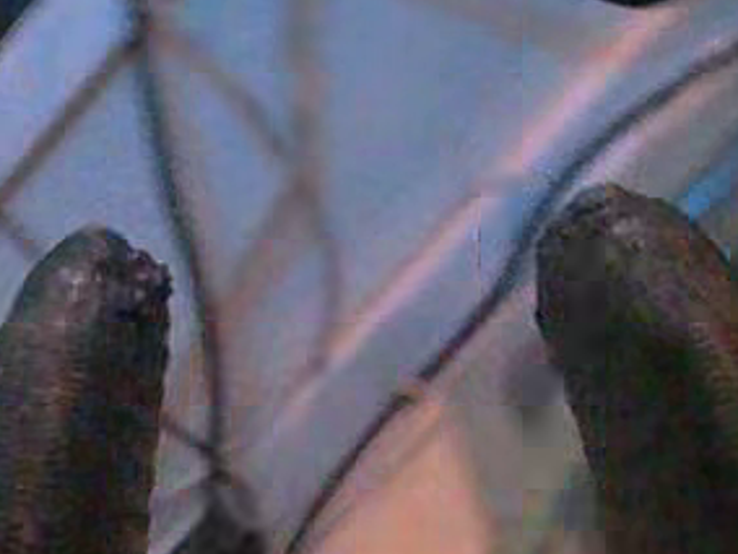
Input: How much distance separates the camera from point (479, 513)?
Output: The photo places point (479, 513) at a depth of 37.1 cm.
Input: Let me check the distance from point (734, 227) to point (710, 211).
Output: The distance from point (734, 227) to point (710, 211) is 1.2 cm.
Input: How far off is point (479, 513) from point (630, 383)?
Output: The real-world distance between point (630, 383) and point (479, 513) is approximately 29.0 cm.
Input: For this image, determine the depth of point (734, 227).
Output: From where the picture was taken, point (734, 227) is about 37.4 cm away.
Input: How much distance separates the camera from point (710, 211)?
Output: Point (710, 211) has a depth from the camera of 38.4 cm.
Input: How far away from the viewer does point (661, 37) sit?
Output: Relative to the camera, point (661, 37) sits at a depth of 43.9 cm.
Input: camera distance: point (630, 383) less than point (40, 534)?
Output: Nope
